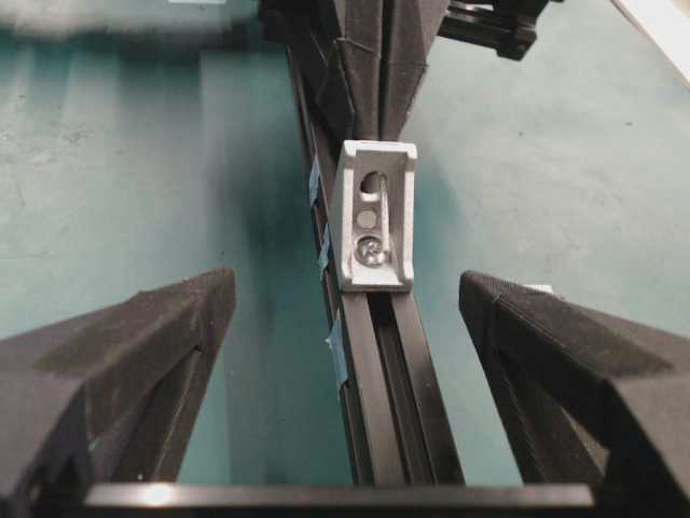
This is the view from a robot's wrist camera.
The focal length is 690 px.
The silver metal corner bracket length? 3.7 centimeters
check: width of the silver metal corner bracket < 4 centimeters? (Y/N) Y
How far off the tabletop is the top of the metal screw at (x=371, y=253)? 4.0 centimeters
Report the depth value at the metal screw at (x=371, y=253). 17.7 centimeters
